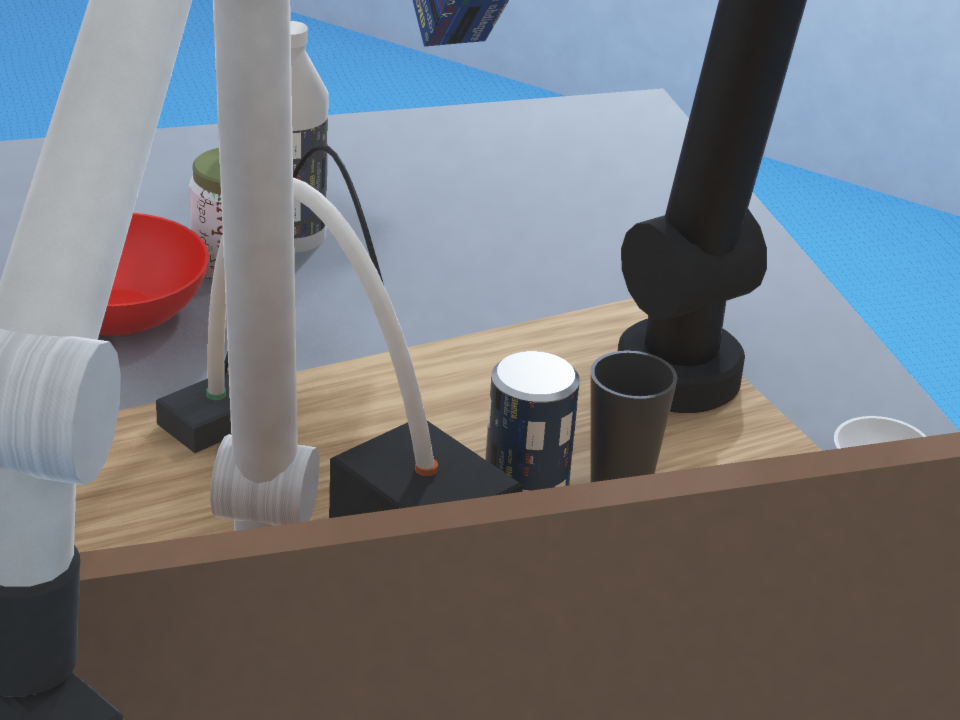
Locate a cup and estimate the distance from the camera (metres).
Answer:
(628, 413), 1.475 metres

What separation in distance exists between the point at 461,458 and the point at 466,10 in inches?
20.74

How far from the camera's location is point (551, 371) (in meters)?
1.471

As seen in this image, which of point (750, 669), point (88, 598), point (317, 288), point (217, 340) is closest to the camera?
point (88, 598)

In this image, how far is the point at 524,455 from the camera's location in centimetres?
147.0

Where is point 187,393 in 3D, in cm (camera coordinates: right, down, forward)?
(-23.6, 2.7, 158.8)

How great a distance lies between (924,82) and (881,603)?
2.878m

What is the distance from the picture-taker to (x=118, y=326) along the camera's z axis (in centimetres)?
166.3

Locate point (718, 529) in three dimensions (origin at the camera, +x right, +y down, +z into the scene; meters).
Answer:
(0.118, 0.084, 0.979)

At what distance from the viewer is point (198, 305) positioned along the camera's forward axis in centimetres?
175.6

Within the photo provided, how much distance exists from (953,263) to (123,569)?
118.46 inches

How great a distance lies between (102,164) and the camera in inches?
29.96

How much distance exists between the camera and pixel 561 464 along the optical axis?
58.51 inches

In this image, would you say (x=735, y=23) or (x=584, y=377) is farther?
(x=584, y=377)

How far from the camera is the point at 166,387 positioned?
164.4 centimetres

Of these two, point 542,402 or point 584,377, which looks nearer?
point 542,402

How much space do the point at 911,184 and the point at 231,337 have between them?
9.531 ft

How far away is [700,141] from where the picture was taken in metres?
1.531
